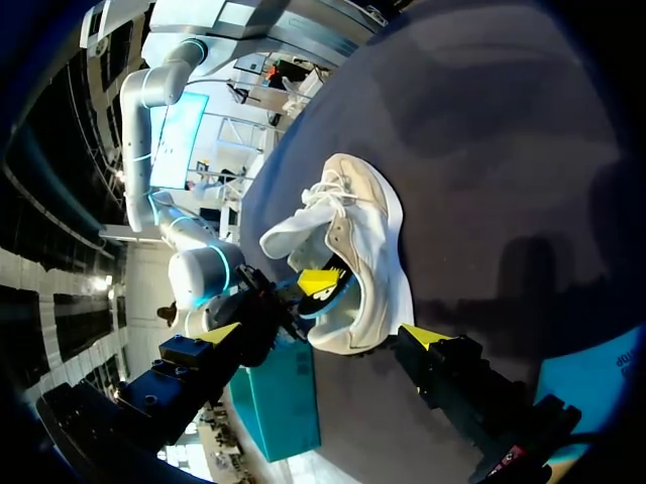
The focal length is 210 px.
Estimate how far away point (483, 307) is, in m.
0.164
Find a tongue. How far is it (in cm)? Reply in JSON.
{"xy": [281, 239], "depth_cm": 21.7}
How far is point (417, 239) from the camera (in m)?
0.244
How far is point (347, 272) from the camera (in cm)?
22.2
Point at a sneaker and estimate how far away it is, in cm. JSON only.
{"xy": [350, 217], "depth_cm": 23.4}
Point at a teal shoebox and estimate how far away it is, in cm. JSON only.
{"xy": [273, 393], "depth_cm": 34.4}
